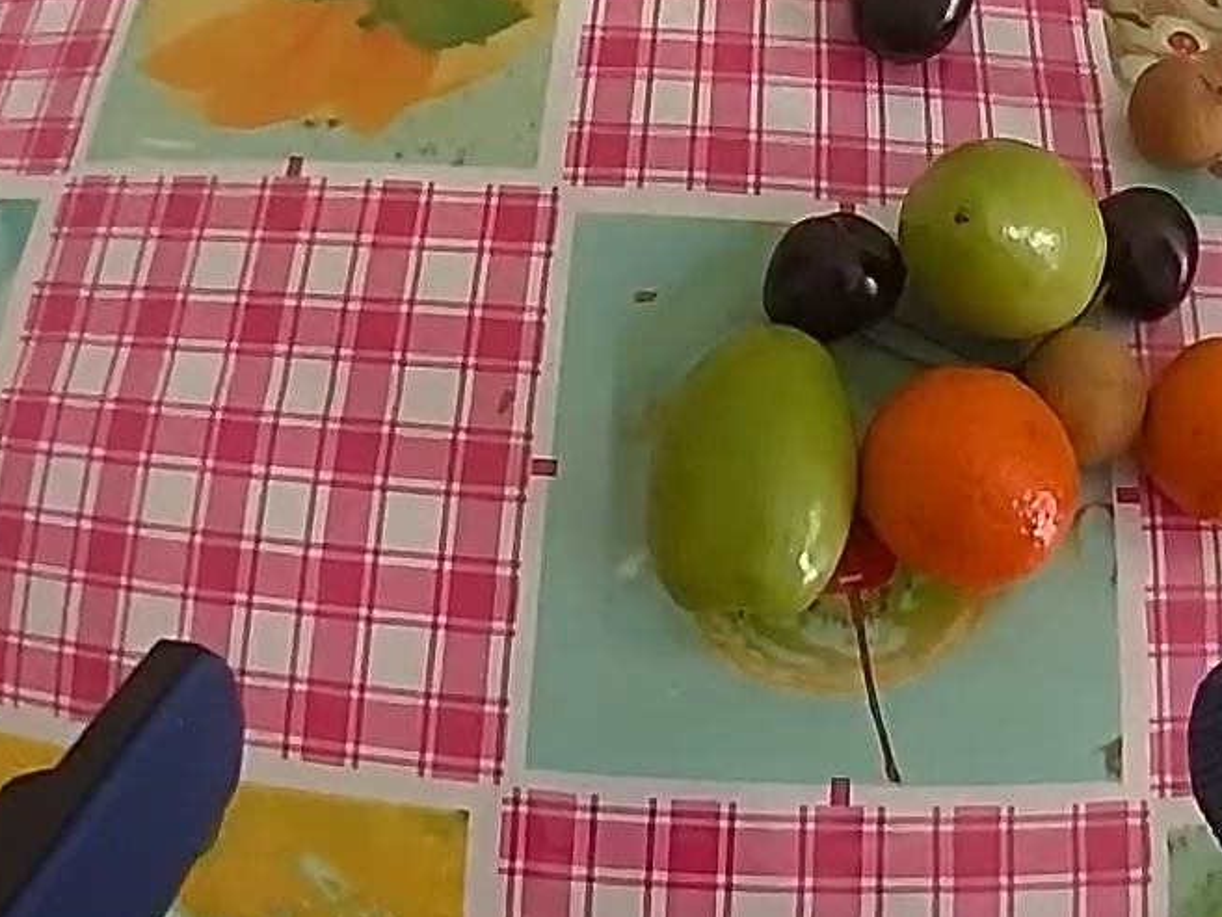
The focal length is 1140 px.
Spin the picture half a turn in its own plane. Which side of the round green fruit near (1005, 237) is the long green fruit near (754, 473) on then, left or right?
Answer: Right
If this image had been mistakenly mirrored left-to-right, on which side of the long green fruit near (754, 473) would the round green fruit near (1005, 237) appear, left or right?
Answer: Left
